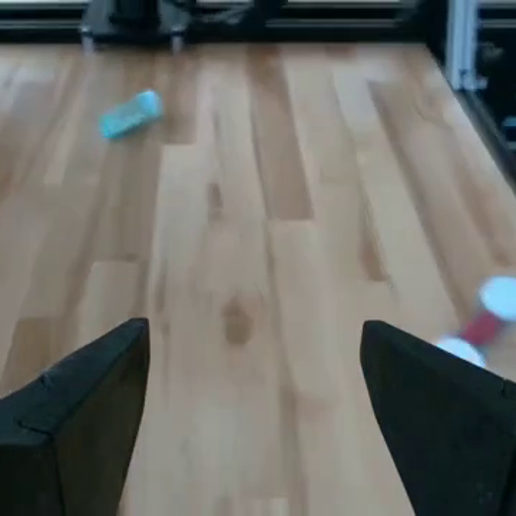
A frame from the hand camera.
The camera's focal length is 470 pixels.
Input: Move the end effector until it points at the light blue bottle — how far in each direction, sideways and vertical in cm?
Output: left 9.5, up 3.8
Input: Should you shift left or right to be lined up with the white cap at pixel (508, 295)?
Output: right
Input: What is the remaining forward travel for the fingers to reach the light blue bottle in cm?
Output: 38.6
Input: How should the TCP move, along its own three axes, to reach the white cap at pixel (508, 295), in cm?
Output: right 15.3, down 5.3, forward 14.7
